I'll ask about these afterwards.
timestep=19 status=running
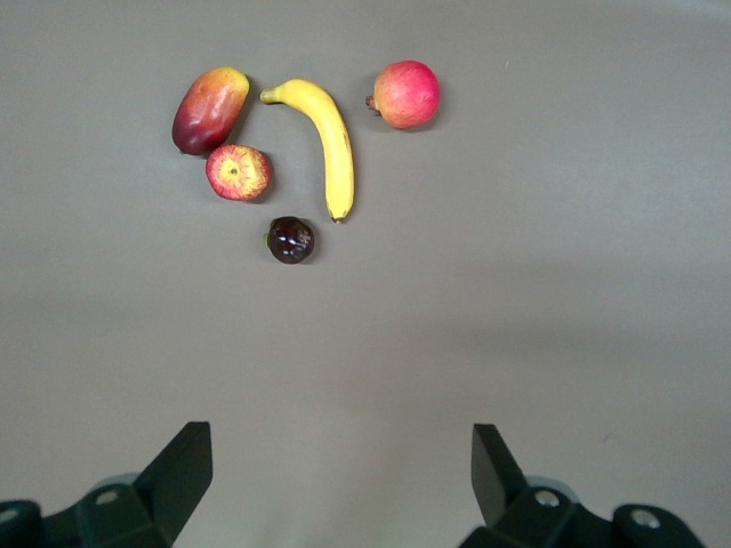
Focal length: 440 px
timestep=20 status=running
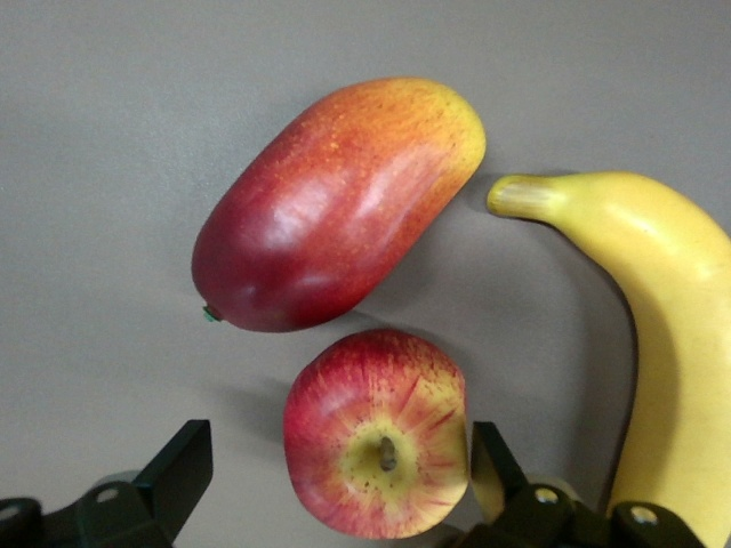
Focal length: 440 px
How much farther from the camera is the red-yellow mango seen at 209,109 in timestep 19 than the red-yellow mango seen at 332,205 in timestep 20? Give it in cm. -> 38.7 centimetres
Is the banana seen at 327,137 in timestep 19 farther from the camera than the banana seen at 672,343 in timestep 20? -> yes
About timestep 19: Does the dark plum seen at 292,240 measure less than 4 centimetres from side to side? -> no
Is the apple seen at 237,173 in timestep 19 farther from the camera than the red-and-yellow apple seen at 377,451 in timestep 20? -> yes
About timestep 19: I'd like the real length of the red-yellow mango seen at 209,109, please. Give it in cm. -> about 11.7 centimetres
